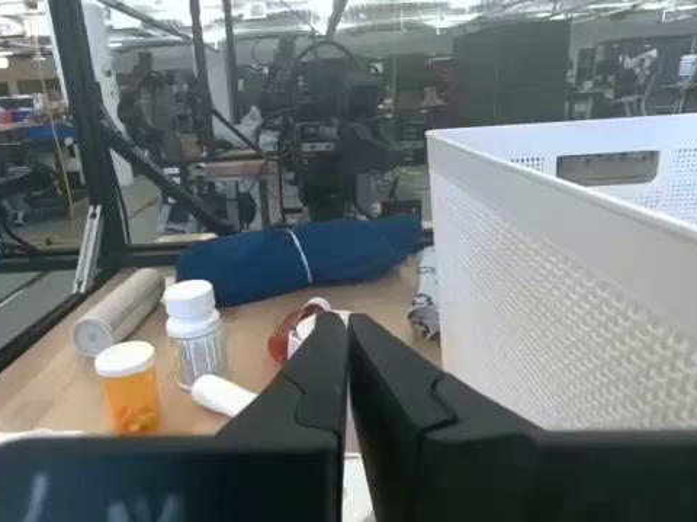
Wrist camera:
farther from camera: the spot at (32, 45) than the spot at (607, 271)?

Yes

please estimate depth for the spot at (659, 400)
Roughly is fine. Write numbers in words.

Twelve centimetres

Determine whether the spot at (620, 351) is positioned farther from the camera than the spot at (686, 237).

Yes

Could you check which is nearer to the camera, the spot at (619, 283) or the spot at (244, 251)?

The spot at (619, 283)

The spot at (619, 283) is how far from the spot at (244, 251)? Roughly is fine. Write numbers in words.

Fifty-three centimetres

